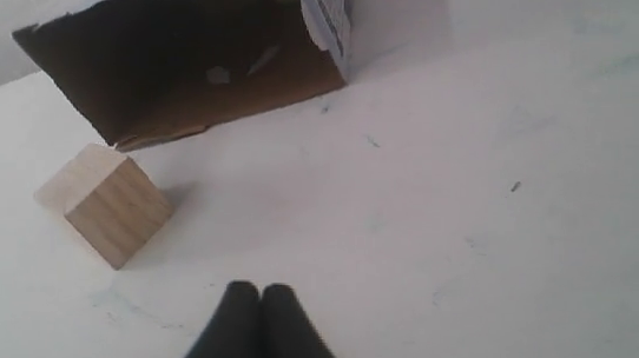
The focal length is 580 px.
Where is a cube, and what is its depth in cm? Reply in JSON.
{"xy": [105, 197], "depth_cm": 39.4}
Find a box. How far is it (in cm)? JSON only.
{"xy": [203, 21], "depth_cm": 67.3}
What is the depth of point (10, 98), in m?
0.809
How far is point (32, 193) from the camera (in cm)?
56.4
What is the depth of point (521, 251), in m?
0.286
